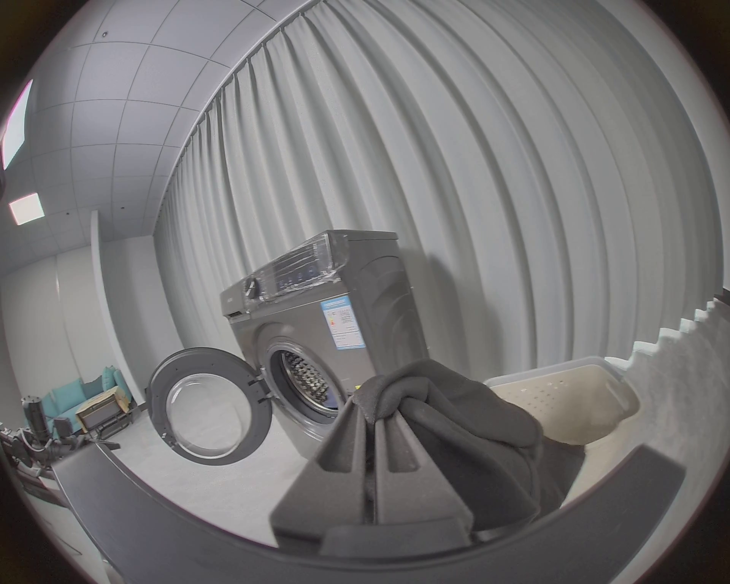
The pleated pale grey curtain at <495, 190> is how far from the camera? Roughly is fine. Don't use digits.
twenty-four inches
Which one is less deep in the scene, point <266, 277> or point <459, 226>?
point <266, 277>
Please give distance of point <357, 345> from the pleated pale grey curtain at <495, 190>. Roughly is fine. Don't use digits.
twenty-nine inches
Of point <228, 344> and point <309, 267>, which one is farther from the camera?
point <228, 344>
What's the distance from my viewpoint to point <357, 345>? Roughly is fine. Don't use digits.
sixteen inches
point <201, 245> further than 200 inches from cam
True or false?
false
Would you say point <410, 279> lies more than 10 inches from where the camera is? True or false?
true
